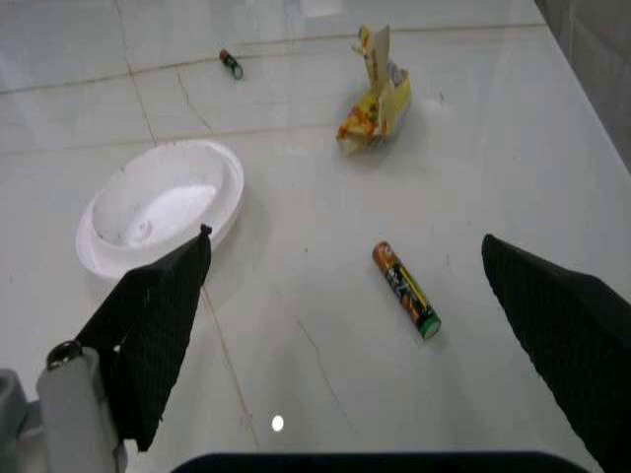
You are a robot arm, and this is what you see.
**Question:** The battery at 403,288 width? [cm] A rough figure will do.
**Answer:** 1 centimeter

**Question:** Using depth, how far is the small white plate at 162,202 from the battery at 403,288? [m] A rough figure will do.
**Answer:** 0.18 meters

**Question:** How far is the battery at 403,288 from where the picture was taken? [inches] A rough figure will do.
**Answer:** 6 inches

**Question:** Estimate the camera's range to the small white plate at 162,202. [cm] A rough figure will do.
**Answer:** 23 centimeters

